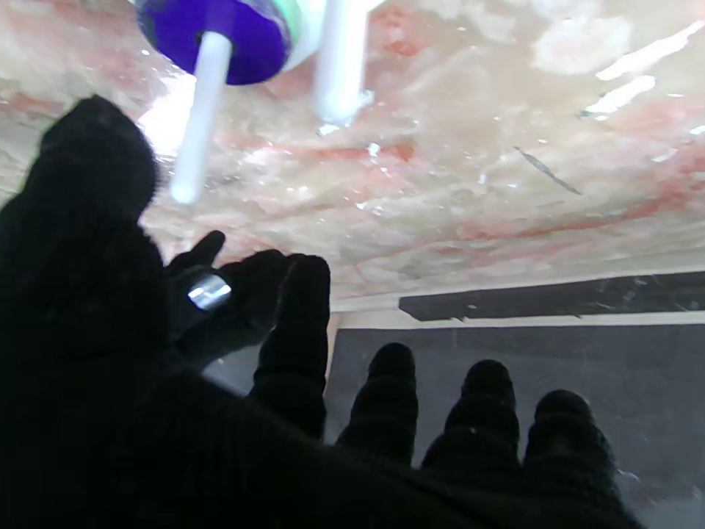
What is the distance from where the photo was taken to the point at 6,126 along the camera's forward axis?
0.263m

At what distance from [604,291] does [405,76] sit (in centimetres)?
43.2

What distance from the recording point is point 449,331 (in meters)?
0.635

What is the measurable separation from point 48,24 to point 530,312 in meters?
0.567

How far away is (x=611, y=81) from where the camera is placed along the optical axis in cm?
20.1

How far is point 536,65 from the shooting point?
0.630 ft

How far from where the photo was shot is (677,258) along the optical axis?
44.9 centimetres

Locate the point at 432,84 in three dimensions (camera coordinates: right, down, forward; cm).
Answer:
(4.1, -9.2, 20.5)

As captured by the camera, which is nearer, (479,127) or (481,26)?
(481,26)

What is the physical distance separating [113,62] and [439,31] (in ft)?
0.545

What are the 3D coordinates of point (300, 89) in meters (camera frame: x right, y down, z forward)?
(-0.027, -0.091, 0.206)

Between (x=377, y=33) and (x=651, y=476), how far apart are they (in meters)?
0.481

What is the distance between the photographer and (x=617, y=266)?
0.485 metres

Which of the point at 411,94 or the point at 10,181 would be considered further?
the point at 10,181

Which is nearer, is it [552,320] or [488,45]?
[488,45]

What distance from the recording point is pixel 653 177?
29.3cm

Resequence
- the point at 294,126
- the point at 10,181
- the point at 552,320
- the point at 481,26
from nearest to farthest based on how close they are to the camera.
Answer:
the point at 481,26, the point at 294,126, the point at 10,181, the point at 552,320

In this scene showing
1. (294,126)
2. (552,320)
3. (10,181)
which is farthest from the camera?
(552,320)

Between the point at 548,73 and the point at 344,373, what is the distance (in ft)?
2.076

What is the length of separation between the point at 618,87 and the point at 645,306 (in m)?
0.354

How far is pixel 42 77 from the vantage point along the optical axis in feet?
0.709

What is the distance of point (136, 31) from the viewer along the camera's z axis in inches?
7.32

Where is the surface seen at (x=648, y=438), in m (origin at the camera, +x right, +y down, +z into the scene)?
(0.304, 0.179, 0.414)
